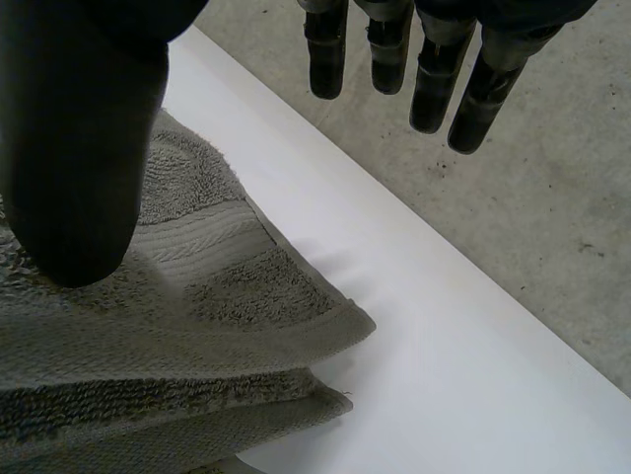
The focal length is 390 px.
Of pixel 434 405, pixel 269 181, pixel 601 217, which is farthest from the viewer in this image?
pixel 601 217

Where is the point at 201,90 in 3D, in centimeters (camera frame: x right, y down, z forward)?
(-12.8, -16.6, 44.8)

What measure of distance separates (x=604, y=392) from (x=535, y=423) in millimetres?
224

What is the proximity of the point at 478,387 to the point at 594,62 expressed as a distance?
41.8 cm

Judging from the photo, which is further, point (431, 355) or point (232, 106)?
point (232, 106)

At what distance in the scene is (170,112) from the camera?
13.44 inches

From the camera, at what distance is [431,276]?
402mm

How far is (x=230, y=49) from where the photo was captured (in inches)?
28.82

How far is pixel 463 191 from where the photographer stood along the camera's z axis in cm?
54.4

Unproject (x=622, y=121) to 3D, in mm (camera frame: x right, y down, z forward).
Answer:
(360, -130, 446)

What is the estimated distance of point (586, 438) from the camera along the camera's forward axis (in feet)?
1.02

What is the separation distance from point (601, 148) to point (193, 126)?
1.525 feet

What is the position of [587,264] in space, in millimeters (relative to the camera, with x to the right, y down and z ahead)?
(342, 38, 478)

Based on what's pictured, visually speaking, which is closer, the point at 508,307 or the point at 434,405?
the point at 434,405

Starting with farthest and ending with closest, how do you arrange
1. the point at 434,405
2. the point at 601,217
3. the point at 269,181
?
the point at 601,217 > the point at 269,181 > the point at 434,405

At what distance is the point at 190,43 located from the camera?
62.3 centimetres

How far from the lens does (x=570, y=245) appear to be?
1.593 feet

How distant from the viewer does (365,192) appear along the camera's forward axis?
51.1cm

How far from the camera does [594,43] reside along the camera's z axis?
0.45 meters

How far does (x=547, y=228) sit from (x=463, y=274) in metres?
0.13

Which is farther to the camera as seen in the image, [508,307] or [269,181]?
[508,307]

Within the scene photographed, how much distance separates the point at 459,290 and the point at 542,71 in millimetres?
301

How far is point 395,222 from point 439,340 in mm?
203
